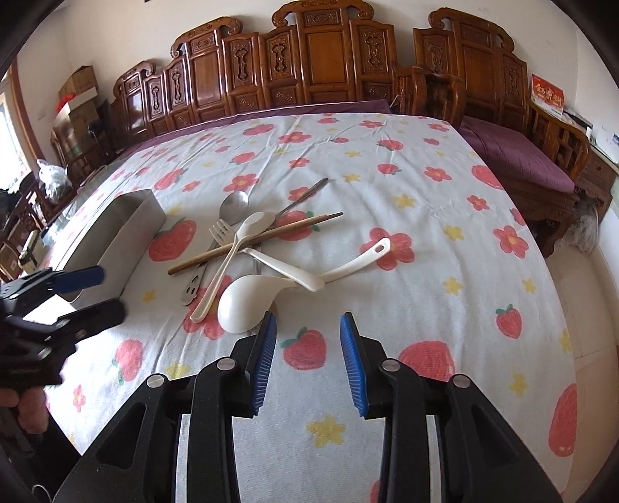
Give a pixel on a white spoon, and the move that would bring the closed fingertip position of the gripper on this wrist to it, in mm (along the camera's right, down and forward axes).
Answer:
[232, 255], offset (-80, -42, 113)

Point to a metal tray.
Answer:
[116, 228]

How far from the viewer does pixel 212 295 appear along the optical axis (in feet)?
0.709

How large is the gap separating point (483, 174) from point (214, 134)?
0.643 m

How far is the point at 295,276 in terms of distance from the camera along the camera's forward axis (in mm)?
203

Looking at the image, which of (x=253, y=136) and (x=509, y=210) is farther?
(x=253, y=136)

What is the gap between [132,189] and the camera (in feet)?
1.440

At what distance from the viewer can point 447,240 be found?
22.7 cm

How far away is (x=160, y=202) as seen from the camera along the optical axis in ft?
1.180

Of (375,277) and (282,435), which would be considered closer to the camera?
(282,435)

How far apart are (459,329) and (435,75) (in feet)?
2.667

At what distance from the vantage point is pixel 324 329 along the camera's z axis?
0.607 feet

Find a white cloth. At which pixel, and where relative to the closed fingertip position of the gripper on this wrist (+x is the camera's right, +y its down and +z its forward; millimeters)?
[426, 194], offset (155, -125, 150)

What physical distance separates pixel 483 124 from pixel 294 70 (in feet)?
3.115

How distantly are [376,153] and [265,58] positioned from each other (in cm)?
108.5

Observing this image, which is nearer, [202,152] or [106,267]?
[106,267]

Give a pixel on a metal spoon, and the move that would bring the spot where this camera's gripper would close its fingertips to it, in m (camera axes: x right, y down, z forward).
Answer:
(233, 205), offset (-0.095, -0.106, 0.155)

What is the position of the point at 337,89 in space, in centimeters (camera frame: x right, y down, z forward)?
(14.6, -85.2, 96.0)

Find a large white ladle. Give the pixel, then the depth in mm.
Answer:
(248, 302), 185 mm

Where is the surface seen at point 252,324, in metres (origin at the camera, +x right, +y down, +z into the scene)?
(-0.045, 0.051, 0.186)

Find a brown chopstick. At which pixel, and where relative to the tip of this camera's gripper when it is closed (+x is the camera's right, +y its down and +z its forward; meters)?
[257,239], offset (-0.055, -0.060, 0.121)

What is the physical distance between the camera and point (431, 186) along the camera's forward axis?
290 millimetres

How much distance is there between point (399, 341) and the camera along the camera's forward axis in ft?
0.556
